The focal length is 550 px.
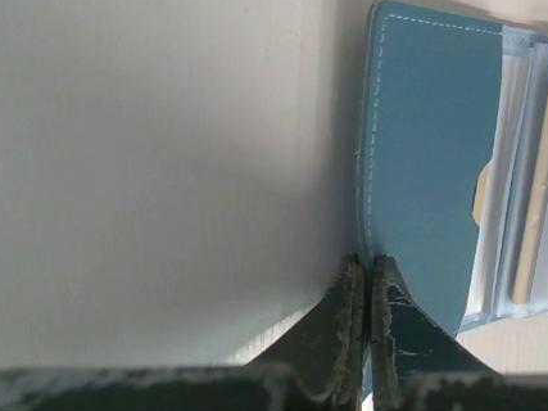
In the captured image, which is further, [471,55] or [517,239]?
[517,239]

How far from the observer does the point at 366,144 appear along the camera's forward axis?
0.14m

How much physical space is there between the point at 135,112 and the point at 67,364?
0.169 feet

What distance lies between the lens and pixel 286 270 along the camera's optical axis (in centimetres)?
14.1

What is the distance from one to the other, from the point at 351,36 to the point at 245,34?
29 millimetres

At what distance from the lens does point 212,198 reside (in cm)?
12.5

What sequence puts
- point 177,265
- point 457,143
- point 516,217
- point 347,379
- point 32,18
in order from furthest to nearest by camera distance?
point 516,217 > point 457,143 > point 177,265 > point 32,18 > point 347,379

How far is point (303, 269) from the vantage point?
0.14 meters

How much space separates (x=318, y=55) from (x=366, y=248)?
0.05m

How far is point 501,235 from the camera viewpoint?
175 mm

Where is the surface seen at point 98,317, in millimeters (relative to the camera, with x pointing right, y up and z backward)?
(-34, -23, -118)

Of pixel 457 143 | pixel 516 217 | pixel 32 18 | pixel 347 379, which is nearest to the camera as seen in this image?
pixel 347 379

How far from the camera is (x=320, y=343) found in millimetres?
88

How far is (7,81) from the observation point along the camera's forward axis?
100 millimetres

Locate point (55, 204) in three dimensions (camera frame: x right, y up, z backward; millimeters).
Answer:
(-39, 0, -109)

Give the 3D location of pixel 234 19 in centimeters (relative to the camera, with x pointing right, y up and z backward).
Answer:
(-0.8, 3.9, -11.7)

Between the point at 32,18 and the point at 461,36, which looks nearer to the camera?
the point at 32,18

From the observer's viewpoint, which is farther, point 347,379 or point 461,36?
point 461,36

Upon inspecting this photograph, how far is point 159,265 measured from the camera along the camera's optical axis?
123 mm

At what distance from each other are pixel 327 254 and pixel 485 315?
7.4 centimetres

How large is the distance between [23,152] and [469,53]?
10.8cm

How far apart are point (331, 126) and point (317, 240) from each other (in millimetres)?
30

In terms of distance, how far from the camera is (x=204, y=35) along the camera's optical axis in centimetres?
11.5
